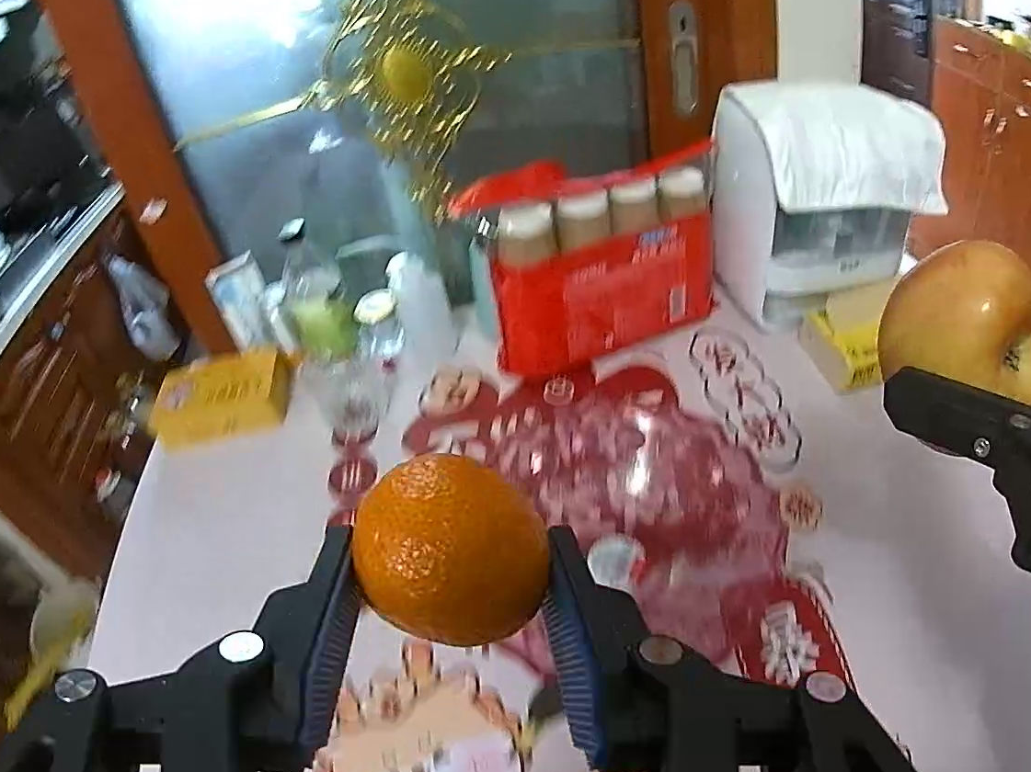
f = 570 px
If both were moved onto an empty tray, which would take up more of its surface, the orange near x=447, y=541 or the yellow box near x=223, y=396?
The yellow box

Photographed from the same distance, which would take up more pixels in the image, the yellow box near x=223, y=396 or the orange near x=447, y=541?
The yellow box

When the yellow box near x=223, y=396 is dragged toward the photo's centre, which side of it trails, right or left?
Left

